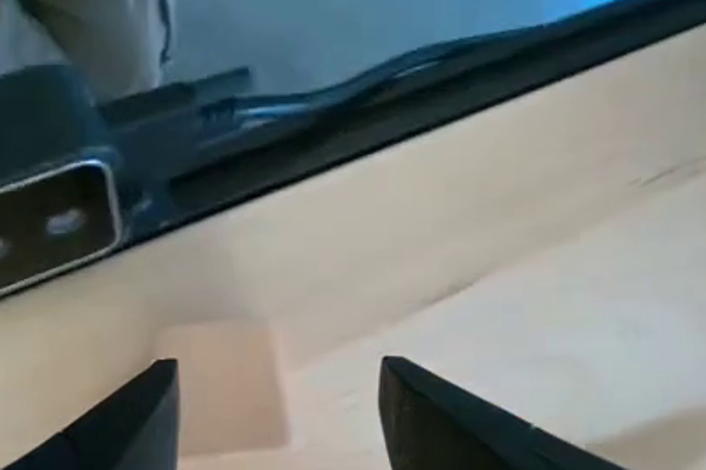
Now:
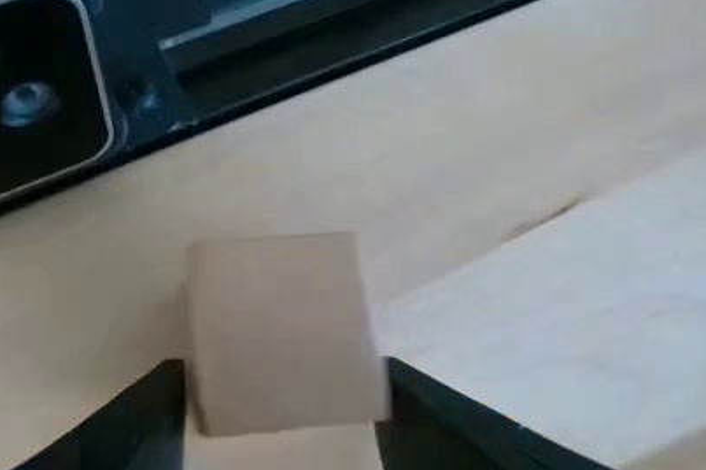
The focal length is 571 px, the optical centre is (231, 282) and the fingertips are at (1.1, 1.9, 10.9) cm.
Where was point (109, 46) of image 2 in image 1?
[123, 176]
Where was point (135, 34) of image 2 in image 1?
[141, 164]
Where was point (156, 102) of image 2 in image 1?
[150, 205]
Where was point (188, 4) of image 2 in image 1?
[181, 140]
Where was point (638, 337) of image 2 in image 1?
[500, 387]
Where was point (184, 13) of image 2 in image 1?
[178, 145]
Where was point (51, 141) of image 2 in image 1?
[76, 241]
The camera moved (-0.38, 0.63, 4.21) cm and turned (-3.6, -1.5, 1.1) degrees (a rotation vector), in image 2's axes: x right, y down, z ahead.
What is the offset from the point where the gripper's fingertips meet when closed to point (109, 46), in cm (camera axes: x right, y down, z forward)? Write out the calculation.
In image 1: (123, 176)
Lens distortion: small
Corrected for the turn = (123, 176) rotated by (3.6, 1.5, -1.1) degrees = (135, 141)
Parallax in y = 141 - 46 = 95 px
Pixels from centre = 141 - 282 = -141 px
Depth = (focal length * move down - pixels from centre * move ahead) / parallax = (571 * 0.63 - (-141) * 4.21) / 95 = (359.73 - (-593.61)) / 95 = 953.34 / 95 = 10.0 cm
Right of the camera = (x - centre x) * depth / focal length = (109 - 231) * 10.0 / 571 = -2.1 cm
Down from the camera = (y - centre y) * depth / focal length = (46 - 282) * 10.0 / 571 = -4.1 cm
Offset = (right, down, depth) - fingertips = (-2.1, -4.1, 10.0) - (1.1, 1.9, 10.9) = (-3.2, -6.0, -0.9) cm
Between the fingers? no
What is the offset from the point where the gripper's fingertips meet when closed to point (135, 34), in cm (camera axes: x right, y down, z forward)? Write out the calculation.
In image 1: (141, 164)
Lens distortion: small
Corrected for the turn = (141, 164) rotated by (3.6, 1.5, -1.1) degrees = (152, 128)
Parallax in y = 128 - 34 = 94 px
Pixels from centre = 128 - 282 = -154 px
Depth = (focal length * move down - pixels from centre * move ahead) / parallax = (571 * 0.63 - (-154) * 4.21) / 94 = (359.73 - (-648.34)) / 94 = 1008.07 / 94 = 10.7 cm
Right of the camera = (x - centre x) * depth / focal length = (135 - 231) * 10.7 / 571 = -1.8 cm
Down from the camera = (y - centre y) * depth / focal length = (34 - 282) * 10.7 / 571 = -4.6 cm
Offset = (right, down, depth) - fingertips = (-1.8, -4.6, 10.7) - (1.1, 1.9, 10.9) = (-2.9, -6.5, -0.2) cm
Between the fingers? no
